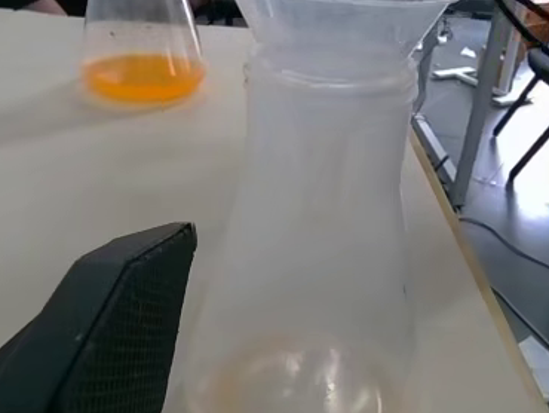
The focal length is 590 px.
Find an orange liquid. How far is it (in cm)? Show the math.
Position in the image: (125, 77)
Edges: (83, 78), (201, 78)
Size in pixels = 201 − 83 = 118 px
Physical size ≈ 8.1 cm
Distance = focal length × physical size ÷ size in pixels = 590 × 8.1 ÷ 118 = 40.5 cm
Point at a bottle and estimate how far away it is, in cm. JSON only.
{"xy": [141, 48], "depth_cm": 39.6}
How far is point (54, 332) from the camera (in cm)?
6.4
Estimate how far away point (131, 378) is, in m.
0.072
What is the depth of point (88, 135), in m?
0.373
